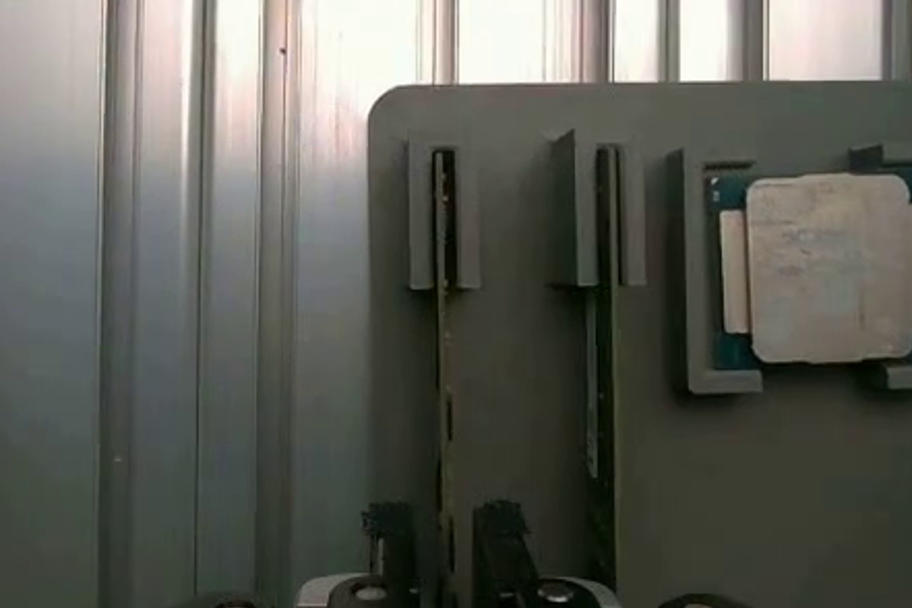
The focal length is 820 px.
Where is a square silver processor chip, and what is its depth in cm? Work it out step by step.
Pixel: (836, 240)
Edges: (834, 174), (838, 362)
Span in the image = sqrt((838 - 834)**2 + (362 - 174)**2) = 188 px
Physical span ~ 4.4 cm
Distance from the camera = focal length * physical span / span in the image = 820 * 4.4 / 188 = 19.2 cm
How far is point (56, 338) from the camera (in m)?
0.204
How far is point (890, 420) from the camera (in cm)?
20.0
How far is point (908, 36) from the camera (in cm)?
21.1
